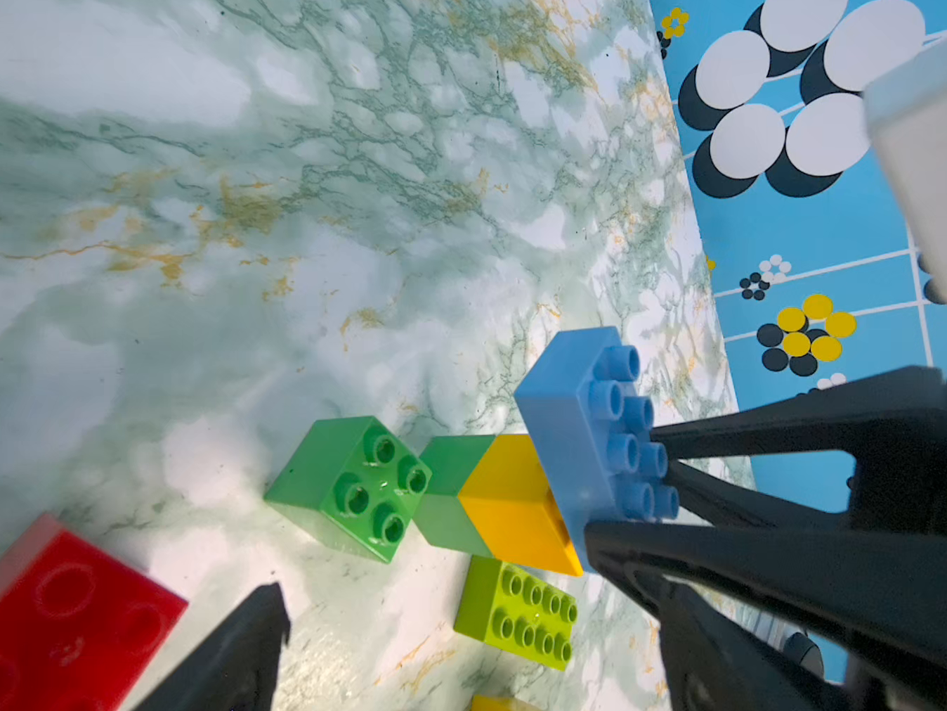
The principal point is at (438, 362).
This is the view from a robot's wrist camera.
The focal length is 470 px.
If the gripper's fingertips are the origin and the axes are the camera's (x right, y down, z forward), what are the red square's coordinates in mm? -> (-83, 7, -6)
